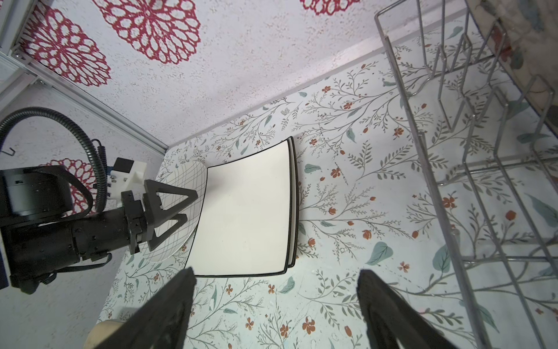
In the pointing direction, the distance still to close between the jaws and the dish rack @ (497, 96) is 20 centimetres.
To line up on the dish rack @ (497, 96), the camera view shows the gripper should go up.
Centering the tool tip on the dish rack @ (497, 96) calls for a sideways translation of 28 centimetres to the right.
